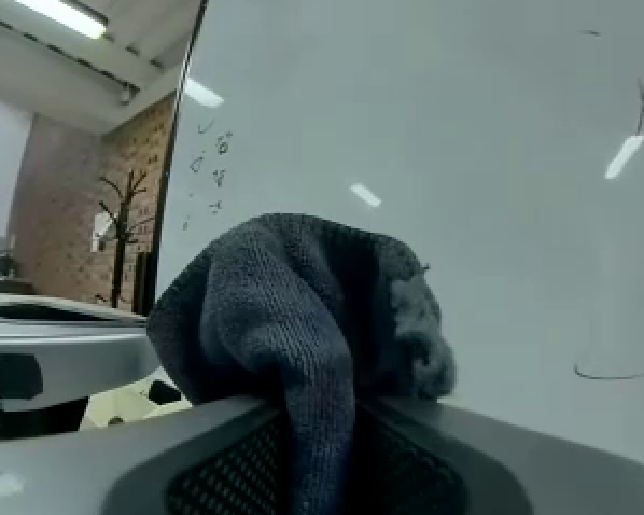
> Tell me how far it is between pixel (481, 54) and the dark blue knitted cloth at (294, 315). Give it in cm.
28.3cm
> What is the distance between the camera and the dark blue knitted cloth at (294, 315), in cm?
9.6cm
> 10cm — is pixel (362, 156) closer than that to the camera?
no
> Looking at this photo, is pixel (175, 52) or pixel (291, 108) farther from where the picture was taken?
pixel (175, 52)
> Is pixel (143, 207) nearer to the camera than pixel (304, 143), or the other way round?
pixel (304, 143)
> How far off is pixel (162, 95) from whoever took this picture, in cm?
206.1cm
